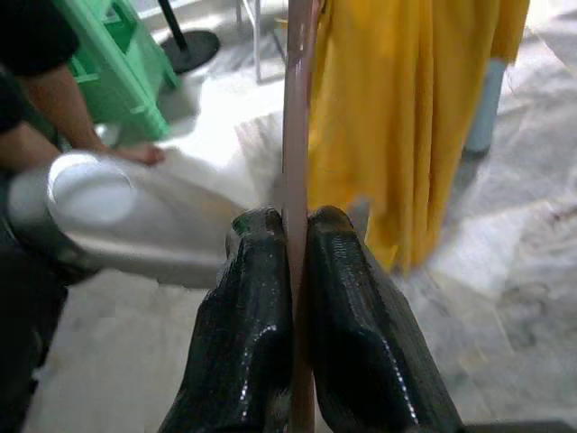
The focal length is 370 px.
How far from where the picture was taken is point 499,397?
709 mm

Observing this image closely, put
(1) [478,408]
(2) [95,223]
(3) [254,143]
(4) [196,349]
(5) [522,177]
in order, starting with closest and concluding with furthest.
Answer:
(4) [196,349]
(2) [95,223]
(1) [478,408]
(5) [522,177]
(3) [254,143]

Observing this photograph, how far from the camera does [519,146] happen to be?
1.010 meters

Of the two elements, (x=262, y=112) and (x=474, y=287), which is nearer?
(x=474, y=287)

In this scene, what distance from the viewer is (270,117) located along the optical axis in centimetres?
124.7

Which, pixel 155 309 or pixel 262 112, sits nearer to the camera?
pixel 155 309

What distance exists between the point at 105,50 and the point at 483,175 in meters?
1.120

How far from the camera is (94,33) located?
40.15 inches

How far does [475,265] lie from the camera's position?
33.64 inches

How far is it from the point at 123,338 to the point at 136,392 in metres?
0.142

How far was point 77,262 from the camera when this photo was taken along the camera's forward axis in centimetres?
28.0

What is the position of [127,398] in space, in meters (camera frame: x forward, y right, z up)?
(0.862, -0.376, -0.431)

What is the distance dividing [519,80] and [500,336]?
0.822 metres

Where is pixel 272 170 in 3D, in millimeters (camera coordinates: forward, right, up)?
(1113, -46, 133)

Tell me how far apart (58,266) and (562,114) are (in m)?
1.268

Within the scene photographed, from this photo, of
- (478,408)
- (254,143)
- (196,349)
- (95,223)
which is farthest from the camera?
(254,143)

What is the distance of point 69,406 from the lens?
87.4 centimetres

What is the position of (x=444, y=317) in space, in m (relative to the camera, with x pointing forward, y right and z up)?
(0.808, 0.344, -0.228)

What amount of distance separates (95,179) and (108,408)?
2.640 ft

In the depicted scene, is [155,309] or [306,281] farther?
[155,309]

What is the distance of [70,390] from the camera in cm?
89.4

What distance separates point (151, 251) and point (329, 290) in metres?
0.250

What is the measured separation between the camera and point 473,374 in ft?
2.424
